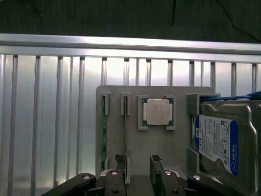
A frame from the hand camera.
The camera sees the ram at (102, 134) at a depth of 26 centimeters.
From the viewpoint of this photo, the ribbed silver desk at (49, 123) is 28 centimeters away.
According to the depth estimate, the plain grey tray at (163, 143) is 28 centimeters from the camera.
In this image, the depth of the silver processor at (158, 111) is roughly 27 centimeters.
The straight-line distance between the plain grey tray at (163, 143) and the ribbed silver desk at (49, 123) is 20 centimeters.
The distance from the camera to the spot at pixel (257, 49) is 30 centimeters.
